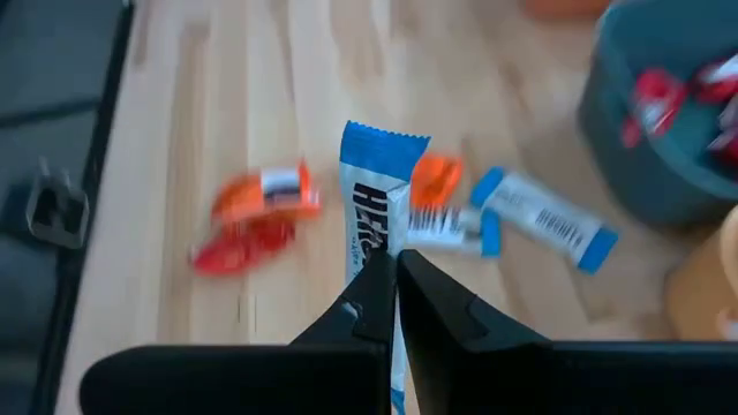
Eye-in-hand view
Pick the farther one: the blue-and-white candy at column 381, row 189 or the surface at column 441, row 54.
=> surface at column 441, row 54
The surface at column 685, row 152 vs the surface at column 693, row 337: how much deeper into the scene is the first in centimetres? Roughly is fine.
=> 7
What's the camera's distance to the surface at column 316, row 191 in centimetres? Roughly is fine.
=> 30
